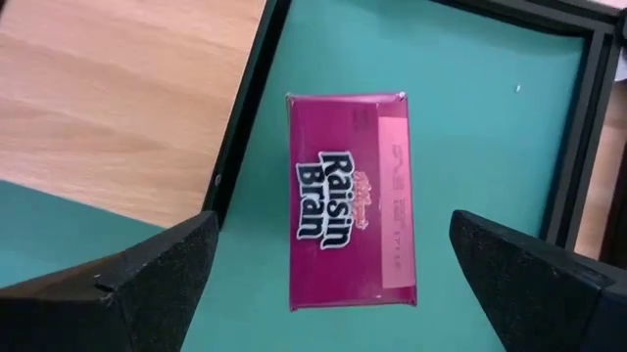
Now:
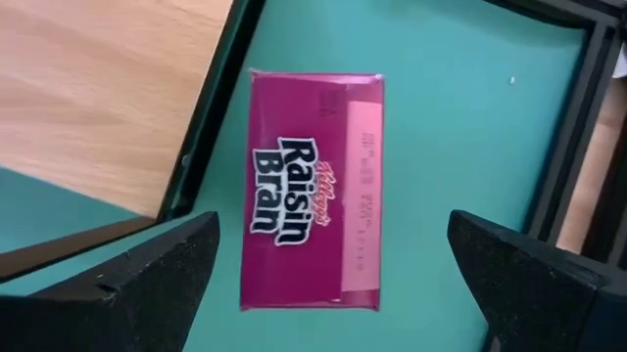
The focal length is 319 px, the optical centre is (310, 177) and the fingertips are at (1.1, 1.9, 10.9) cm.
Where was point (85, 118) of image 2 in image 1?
[124, 145]
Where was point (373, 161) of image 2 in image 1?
[403, 169]
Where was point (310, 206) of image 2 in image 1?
[350, 212]
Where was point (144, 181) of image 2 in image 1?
[181, 201]
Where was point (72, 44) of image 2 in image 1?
[109, 77]
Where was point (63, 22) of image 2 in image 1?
[98, 57]
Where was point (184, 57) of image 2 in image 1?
[213, 85]
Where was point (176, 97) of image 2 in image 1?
[208, 122]
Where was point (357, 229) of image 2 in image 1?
[393, 231]
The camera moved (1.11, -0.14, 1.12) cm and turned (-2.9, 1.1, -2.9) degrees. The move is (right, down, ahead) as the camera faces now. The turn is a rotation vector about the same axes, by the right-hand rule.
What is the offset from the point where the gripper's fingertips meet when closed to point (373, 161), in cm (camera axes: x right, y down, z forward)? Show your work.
Match in image 1: (403, 169)
Lens distortion: small
With the camera's turn undone = (403, 169) rotated by (2.9, -1.1, 2.9) degrees = (397, 157)
Disparity in x = 397 − 373 = 24 px
Pixels from centre = 397 − 310 = 87 px
Depth = (focal length × move right − pixels from centre × move ahead) / disparity = (319 × 1.11 − 87 × 1.12) / 24 = (354.09 − 97.44) / 24 = 256.65 / 24 = 10.7 cm
Right of the camera = (x − centre x) × depth / focal length = (373 − 310) × 10.7 / 319 = 2.1 cm
Down from the camera = (y − centre y) × depth / focal length = (161 − 177) × 10.7 / 319 = -0.5 cm
Offset = (right, down, depth) − fingertips = (2.1, -0.5, 10.7) − (1.1, 1.9, 10.9) = (1.0, -2.4, -0.2) cm
Would the fingertips close on that exact spot? no
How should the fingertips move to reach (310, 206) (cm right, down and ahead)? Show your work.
Match in image 1: (350, 212)
Lens distortion: small
With the camera's turn undone = (350, 212) rotated by (2.9, -1.1, 2.9) degrees = (342, 197)
Disparity in x = 342 − 310 = 32 px
Pixels from centre = 342 − 310 = 32 px
Depth = (focal length × move right − pixels from centre × move ahead) / disparity = (319 × 1.11 − 32 × 1.12) / 32 = (354.09 − 35.84) / 32 = 318.25 / 32 = 9.9 cm
Right of the camera = (x − centre x) × depth / focal length = (310 − 310) × 9.9 / 319 = 0.0 cm
Down from the camera = (y − centre y) × depth / focal length = (206 − 177) × 9.9 / 319 = 0.9 cm
Offset = (right, down, depth) − fingertips = (0.0, 0.9, 9.9) − (1.1, 1.9, 10.9) = (-1.1, -1.0, -1.0) cm
Would the fingertips close on that exact spot? maybe
